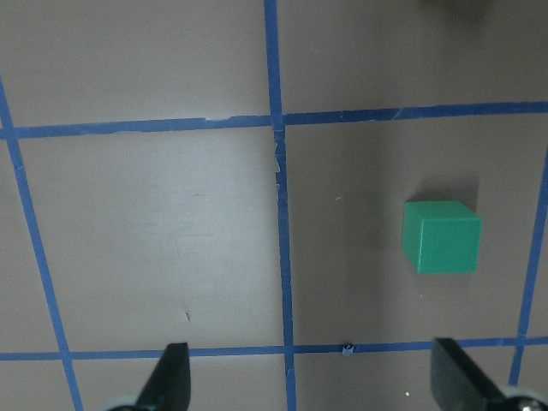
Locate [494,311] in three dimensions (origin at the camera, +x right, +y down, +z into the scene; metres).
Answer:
(0.221, 0.106, 0.402)

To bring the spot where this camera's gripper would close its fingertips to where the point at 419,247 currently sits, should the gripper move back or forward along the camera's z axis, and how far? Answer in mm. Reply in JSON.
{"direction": "forward", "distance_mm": 170}

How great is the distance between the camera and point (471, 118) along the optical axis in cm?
34.3

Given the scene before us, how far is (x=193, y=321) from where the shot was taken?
41.2 centimetres

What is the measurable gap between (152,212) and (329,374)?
253 millimetres

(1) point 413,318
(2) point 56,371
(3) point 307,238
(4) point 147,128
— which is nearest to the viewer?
(4) point 147,128

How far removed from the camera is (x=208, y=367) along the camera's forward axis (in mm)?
430

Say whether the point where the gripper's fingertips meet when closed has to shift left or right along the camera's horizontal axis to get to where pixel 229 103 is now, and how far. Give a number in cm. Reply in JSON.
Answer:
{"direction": "left", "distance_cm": 5.3}

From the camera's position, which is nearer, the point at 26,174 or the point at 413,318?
the point at 26,174

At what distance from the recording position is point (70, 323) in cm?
41.6

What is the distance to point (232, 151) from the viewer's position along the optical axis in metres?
0.356

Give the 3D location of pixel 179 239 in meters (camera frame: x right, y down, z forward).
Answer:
(-0.094, 0.031, 0.383)

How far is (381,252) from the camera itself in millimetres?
384

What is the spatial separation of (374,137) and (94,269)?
0.298 metres

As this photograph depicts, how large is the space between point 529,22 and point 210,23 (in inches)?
10.17

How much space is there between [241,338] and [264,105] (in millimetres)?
240

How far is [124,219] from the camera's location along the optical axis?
37.8cm

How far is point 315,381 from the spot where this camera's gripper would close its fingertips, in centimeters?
30.5

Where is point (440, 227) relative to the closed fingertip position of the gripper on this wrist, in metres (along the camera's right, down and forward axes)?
(0.121, -0.041, 0.161)

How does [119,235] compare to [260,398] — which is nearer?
[119,235]

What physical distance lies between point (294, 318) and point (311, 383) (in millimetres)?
83

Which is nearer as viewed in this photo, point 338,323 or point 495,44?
point 495,44

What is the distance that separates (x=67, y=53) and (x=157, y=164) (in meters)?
0.117

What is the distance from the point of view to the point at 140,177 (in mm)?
365

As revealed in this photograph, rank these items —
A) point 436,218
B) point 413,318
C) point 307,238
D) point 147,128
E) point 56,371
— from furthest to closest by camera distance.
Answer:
point 56,371
point 413,318
point 307,238
point 147,128
point 436,218

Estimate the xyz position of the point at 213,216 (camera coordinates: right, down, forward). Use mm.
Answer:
(-59, 9, 375)

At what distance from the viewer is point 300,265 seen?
39.0 centimetres
